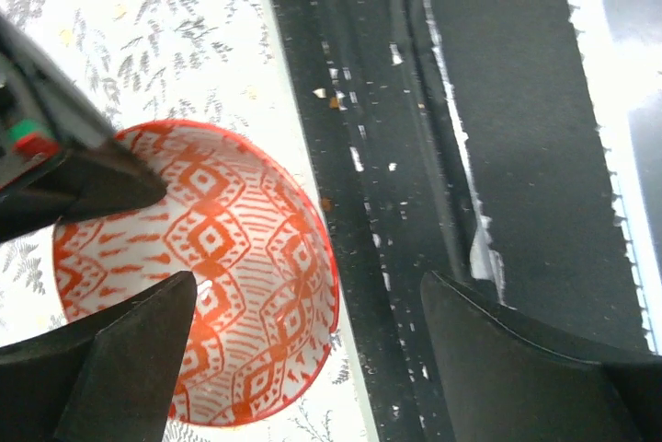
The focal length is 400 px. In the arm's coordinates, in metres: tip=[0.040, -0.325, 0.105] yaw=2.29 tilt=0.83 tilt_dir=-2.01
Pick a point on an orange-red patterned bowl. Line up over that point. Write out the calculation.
Orange-red patterned bowl: at (233, 229)
Going straight down, the gripper lands at: (323, 268)
Gap right in the picture ≈ -0.048 m
Gap up in the picture ≈ 0.012 m
Picture right, in the arm's axes = (cos(yaw), sin(yaw)) = (cos(2.29), sin(2.29)) = (-0.659, 0.752)
Picture up, in the arm's axes = (-sin(yaw), cos(yaw)) = (-0.752, -0.659)
Move = gap right × picture right + gap up × picture up = -0.048 × (-0.659, 0.752) + 0.012 × (-0.752, -0.659) = (0.023, -0.044) m
Goal = tip + move = (0.040, -0.325) + (0.023, -0.044) = (0.063, -0.369) m
Length of the move = √(0.023² + (-0.044)²) = 0.050 m
Lined up before moving (within 0.02 m)? 0.050 ≥ 0.02, so no
